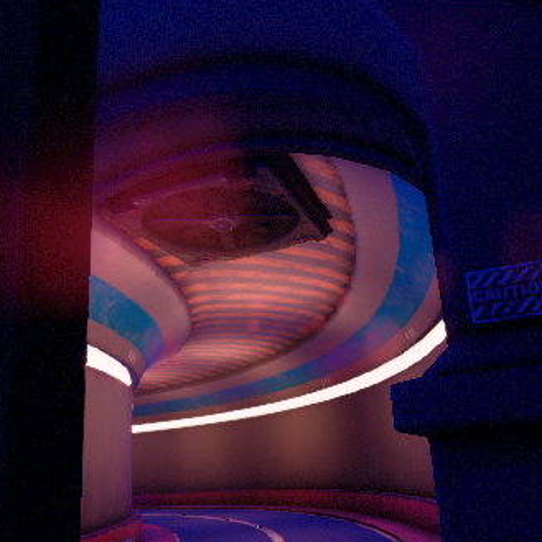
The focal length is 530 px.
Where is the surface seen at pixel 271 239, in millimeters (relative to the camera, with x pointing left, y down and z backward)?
(-40, -1057, -19319)

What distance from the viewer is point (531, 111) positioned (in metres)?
6.18

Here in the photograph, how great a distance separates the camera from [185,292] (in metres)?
25.4

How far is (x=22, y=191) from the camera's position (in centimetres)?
103

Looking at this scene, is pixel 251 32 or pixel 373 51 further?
pixel 251 32

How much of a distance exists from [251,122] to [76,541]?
12.7 metres

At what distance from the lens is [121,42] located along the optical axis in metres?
11.6

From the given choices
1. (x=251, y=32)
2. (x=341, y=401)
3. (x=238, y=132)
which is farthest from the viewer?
(x=341, y=401)

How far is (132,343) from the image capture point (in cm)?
2500

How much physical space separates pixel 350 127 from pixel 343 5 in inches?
139

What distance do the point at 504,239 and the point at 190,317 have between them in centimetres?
2324

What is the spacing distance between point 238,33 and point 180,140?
12.5 ft

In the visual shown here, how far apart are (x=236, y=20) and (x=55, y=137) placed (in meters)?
10.3

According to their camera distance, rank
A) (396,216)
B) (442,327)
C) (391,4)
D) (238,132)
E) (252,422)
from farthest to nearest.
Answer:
1. (252,422)
2. (442,327)
3. (396,216)
4. (238,132)
5. (391,4)

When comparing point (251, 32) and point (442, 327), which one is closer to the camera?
point (251, 32)

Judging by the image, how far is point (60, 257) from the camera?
1081mm

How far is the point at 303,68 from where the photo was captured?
1095cm

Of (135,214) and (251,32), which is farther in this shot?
(135,214)

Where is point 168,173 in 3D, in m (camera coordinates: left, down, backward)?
(2.78, -2.61, -14.95)

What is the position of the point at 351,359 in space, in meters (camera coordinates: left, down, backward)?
(-5.24, 5.82, -33.31)

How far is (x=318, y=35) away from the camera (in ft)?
32.0

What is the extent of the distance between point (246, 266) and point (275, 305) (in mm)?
6556

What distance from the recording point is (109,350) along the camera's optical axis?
2266 centimetres
